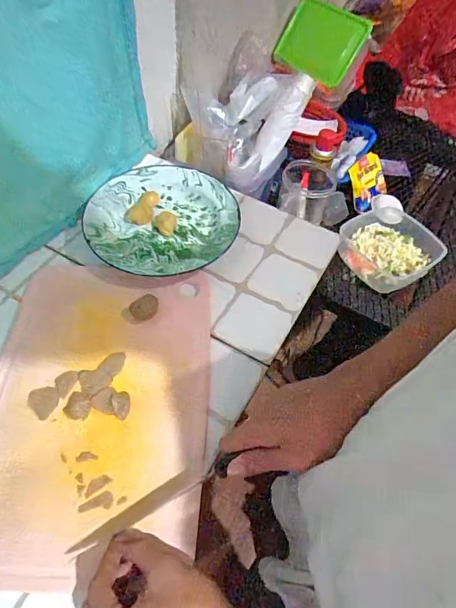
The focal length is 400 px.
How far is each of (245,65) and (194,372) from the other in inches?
25.33

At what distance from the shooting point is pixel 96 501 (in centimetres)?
37.7

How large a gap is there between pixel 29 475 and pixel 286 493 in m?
0.251

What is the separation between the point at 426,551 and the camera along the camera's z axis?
0.727 ft

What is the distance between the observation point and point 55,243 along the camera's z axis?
22.01 inches

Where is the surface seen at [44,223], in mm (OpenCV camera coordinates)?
(-252, -110, 548)

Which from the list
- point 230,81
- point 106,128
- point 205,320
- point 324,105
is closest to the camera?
point 205,320

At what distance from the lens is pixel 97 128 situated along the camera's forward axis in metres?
0.562

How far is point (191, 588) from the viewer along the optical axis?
299 mm

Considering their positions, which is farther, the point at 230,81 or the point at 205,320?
the point at 230,81

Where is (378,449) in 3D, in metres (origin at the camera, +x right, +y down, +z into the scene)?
(0.105, 0.101, 0.277)

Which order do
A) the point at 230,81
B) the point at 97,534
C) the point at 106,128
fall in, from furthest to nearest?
the point at 230,81
the point at 106,128
the point at 97,534

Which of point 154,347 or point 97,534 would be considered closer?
point 97,534

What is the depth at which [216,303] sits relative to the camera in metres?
0.513

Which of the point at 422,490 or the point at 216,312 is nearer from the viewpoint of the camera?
the point at 422,490

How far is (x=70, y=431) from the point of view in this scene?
1.357 ft

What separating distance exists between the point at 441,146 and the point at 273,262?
822 millimetres

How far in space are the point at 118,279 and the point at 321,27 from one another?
83.6 centimetres

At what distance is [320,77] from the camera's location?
1140mm

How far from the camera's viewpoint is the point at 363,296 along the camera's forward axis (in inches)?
29.69

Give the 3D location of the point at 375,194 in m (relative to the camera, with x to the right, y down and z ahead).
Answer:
(0.333, -0.247, 0.903)

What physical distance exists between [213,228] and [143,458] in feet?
1.073

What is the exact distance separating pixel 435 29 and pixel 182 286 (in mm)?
941
